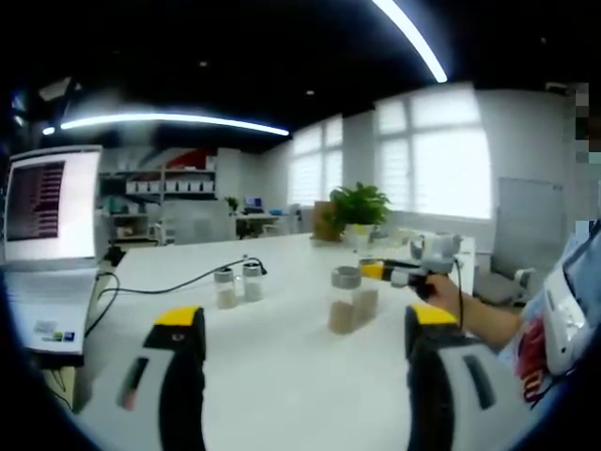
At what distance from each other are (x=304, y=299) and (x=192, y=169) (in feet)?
16.30

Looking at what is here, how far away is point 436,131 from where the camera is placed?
193.3cm

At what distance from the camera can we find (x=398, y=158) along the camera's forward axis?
95.90 inches

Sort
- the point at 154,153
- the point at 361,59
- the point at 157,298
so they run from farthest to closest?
the point at 154,153, the point at 361,59, the point at 157,298

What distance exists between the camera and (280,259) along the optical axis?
816 millimetres

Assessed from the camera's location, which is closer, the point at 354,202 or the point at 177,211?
the point at 354,202

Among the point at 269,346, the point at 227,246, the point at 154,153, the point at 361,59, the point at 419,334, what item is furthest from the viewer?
the point at 154,153

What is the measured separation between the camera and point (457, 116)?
1.64 m

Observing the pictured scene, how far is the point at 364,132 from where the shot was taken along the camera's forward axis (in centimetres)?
282.0

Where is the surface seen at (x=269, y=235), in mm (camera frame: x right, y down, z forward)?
(-507, 167, 2675)

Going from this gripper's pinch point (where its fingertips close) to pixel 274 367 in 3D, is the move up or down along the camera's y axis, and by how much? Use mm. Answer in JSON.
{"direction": "down", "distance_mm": 166}

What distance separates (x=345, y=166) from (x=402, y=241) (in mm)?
2334

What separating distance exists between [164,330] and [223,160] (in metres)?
5.55

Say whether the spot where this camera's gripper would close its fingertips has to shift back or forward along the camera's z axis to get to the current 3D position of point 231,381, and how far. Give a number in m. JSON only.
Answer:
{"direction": "forward", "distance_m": 0.068}

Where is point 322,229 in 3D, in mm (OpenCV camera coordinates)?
(108, 41, 1255)

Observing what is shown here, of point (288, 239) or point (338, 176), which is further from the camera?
point (338, 176)

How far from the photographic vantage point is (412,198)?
7.627ft

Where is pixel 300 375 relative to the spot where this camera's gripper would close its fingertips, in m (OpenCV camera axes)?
(-0.006, 0.169, 0.096)

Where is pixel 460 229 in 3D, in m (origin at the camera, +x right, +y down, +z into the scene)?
(1.845, 0.077, 1.799)

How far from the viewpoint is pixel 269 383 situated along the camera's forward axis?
0.652ft

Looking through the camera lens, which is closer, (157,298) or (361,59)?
(157,298)

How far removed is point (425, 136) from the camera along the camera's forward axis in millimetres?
2070

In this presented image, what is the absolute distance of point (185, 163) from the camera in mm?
4274

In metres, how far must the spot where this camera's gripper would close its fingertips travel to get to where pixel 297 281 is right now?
0.49

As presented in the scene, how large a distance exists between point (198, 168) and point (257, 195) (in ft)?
6.12

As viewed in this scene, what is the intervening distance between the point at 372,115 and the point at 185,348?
10.981ft

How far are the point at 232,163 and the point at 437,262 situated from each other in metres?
5.50
